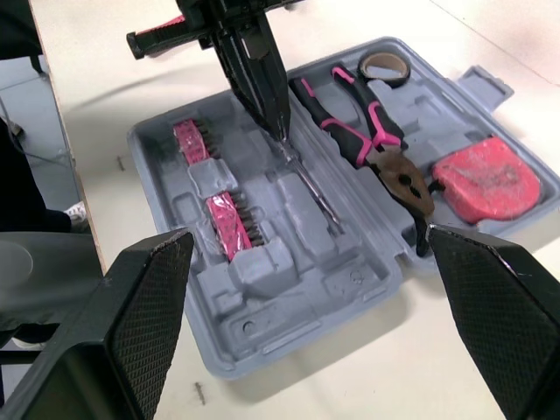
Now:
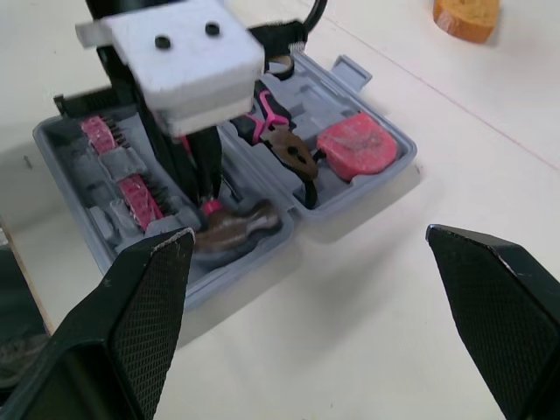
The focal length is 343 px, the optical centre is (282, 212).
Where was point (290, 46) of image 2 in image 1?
moved
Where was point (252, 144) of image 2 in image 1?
[356, 167]
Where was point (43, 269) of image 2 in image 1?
hidden
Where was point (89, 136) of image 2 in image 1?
[181, 143]
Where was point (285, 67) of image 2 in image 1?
[399, 75]
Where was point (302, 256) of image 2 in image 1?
[406, 313]
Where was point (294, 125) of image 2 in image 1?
[406, 146]
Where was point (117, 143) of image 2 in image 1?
[208, 153]
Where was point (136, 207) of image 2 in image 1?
[224, 231]
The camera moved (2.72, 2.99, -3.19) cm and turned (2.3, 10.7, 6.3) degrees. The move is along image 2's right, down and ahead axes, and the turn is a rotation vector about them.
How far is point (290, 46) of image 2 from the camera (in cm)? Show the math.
In image 1: it moved, so can't triangulate
Depth: about 14.8 cm
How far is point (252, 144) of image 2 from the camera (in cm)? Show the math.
In image 1: (356, 167)
Lens distortion: small
With the camera's turn undone = (356, 167) rotated by (-2.3, -10.7, -6.3) degrees = (286, 178)
Disparity in x = 286 - 252 = 34 px
Pixels from centre = 286 - 282 = 4 px
Depth = (focal length * move right - pixels from centre * move ahead) / disparity = (343 * 2.72 - 4 * (-3.19)) / 34 = (932.96 - (-12.76)) / 34 = 945.72 / 34 = 27.8 cm
